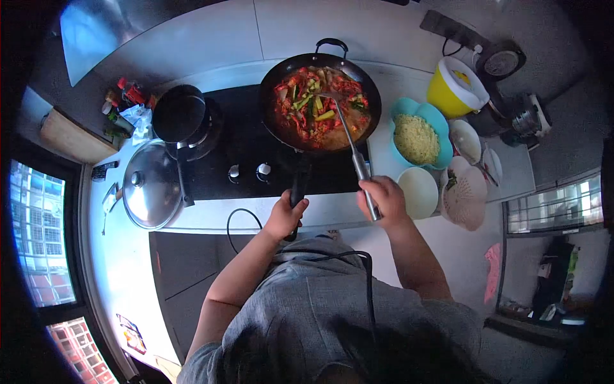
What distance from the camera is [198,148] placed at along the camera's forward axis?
0.538 metres

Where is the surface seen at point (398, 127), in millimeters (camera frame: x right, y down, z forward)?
(288, -190, 612)

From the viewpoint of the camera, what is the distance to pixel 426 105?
614 mm

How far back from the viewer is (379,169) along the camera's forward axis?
0.564 metres

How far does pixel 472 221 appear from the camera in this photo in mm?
515

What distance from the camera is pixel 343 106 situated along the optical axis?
509 mm

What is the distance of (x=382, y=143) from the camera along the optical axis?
0.559 m

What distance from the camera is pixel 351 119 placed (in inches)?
19.70

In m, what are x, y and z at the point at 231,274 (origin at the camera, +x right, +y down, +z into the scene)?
(-0.160, 0.177, 0.335)

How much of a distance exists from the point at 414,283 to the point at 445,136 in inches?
19.34

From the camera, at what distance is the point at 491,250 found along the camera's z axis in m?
1.278

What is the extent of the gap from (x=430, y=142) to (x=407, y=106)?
153 mm

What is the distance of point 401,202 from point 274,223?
24.8 centimetres

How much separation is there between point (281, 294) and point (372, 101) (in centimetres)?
50.9

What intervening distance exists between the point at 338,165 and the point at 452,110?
1.645ft

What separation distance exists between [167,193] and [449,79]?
1010mm

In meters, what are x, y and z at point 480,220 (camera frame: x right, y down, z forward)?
(0.596, 0.132, 0.514)

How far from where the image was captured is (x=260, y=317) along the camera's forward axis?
197 millimetres
